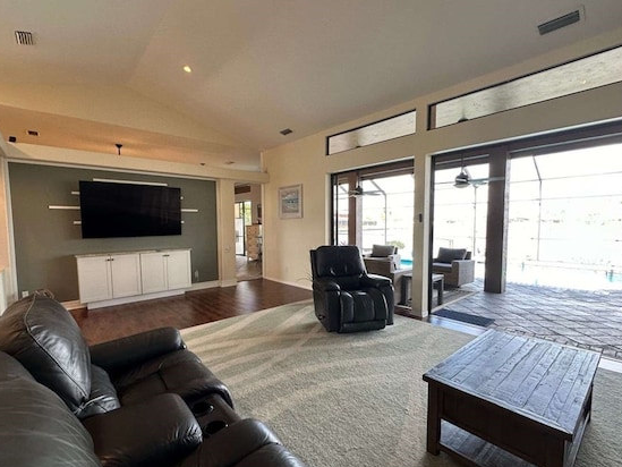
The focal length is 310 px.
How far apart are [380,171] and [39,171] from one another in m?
6.74

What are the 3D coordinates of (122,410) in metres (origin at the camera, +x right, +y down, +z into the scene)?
(-0.79, 0.75, 1.21)

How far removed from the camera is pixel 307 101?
4.97 metres

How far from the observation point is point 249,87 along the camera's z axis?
16.0 feet

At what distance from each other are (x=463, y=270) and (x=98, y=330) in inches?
254

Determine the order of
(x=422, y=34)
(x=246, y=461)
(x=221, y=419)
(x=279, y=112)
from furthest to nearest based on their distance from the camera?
1. (x=279, y=112)
2. (x=422, y=34)
3. (x=221, y=419)
4. (x=246, y=461)

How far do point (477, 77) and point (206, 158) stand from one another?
20.6 feet

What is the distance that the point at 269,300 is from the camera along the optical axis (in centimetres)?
523

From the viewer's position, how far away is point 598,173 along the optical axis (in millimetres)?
6965

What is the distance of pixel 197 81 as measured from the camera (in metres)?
4.90

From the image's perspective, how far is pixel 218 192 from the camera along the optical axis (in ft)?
21.1

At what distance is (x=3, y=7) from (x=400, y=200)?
7.69 metres

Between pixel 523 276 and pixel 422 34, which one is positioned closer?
pixel 422 34

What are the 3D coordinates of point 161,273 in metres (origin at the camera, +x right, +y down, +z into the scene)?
(-2.72, 0.73, 5.36)

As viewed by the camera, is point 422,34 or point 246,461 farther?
point 422,34

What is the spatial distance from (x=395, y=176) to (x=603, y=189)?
14.3 feet

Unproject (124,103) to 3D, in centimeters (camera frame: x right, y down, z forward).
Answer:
(-330, -228, 529)

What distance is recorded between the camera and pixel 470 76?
380 centimetres

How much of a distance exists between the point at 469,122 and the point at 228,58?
3312mm

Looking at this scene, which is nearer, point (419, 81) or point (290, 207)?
point (419, 81)

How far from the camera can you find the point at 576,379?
177 centimetres

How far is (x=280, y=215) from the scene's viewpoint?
22.3 feet

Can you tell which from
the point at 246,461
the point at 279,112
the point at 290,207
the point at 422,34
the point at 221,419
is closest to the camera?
the point at 246,461
